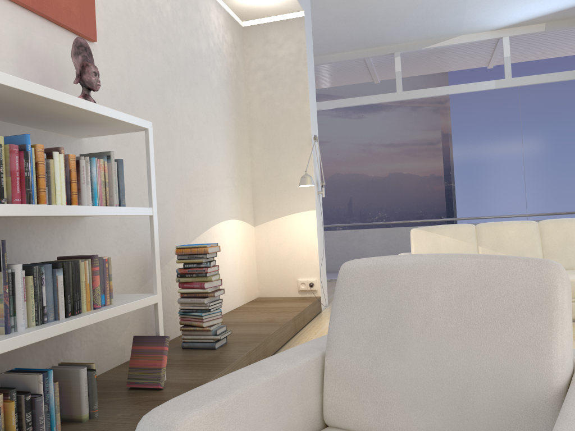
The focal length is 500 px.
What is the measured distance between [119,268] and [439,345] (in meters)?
2.32

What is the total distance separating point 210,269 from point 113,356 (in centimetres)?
80

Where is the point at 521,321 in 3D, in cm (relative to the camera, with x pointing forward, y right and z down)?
(119, 56, 25)

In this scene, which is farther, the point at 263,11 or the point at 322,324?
the point at 263,11

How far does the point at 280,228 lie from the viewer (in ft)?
17.8

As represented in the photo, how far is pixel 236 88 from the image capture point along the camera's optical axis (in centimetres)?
524

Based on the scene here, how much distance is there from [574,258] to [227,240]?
10.7ft

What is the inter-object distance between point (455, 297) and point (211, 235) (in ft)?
10.9

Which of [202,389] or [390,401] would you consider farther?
[390,401]

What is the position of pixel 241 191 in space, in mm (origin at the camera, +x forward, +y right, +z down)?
(5214, -479, -256)

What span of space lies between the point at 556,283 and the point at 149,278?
2.74m

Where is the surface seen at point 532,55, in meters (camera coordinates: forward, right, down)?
(8.23, 4.04, -2.65)

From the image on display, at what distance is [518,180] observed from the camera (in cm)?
717

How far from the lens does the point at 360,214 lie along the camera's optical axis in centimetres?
1303

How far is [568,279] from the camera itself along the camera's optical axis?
1.26m

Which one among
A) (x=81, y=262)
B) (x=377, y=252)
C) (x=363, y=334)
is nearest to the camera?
(x=363, y=334)

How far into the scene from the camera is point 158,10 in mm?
3756

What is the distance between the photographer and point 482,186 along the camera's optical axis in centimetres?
731

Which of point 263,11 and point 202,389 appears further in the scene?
point 263,11

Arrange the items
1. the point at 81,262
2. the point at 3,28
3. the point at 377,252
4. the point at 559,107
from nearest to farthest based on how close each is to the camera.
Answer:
the point at 81,262 → the point at 3,28 → the point at 559,107 → the point at 377,252

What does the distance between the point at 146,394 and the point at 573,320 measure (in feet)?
11.6

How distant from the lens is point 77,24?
2790 mm

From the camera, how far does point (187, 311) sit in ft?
11.0
